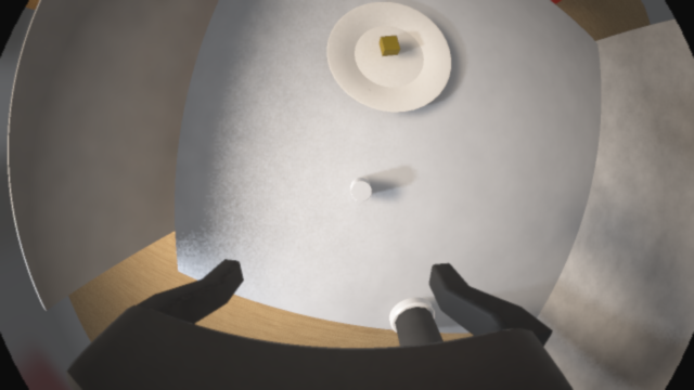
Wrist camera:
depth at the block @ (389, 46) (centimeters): 29
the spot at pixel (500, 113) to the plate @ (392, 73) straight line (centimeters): 21
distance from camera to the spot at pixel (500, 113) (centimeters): 33
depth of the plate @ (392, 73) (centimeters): 32
